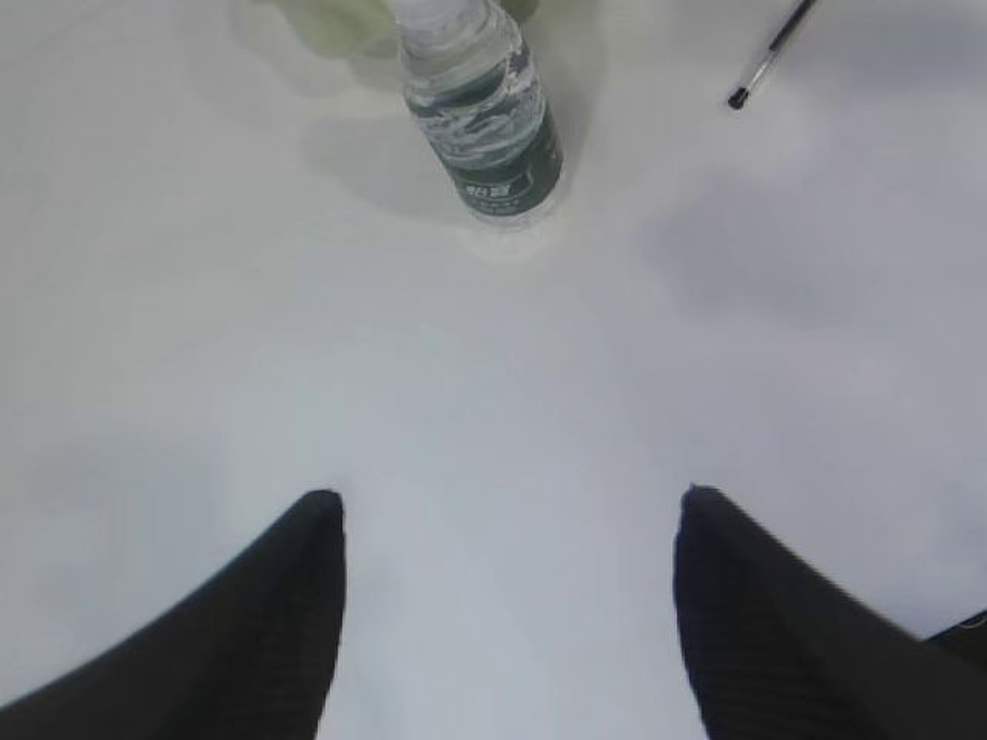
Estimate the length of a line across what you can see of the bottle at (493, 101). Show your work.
Physical size ≈ 5.5 cm
Edge pixels: (419, 126), (541, 85)
Size in pixels = √((541 - 419)² + (126 - 85)²) = 129 px
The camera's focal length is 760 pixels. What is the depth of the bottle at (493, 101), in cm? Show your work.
Distance from the camera = focal length × physical size / size in pixels = 760 × 5.5 / 129 = 32.4 cm
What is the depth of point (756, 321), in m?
0.383
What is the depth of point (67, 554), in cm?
43.6
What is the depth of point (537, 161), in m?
0.362
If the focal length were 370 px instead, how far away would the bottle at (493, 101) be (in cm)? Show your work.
Distance from the camera = focal length × physical size / size in pixels = 370 × 5.5 / 129 = 15.8 cm
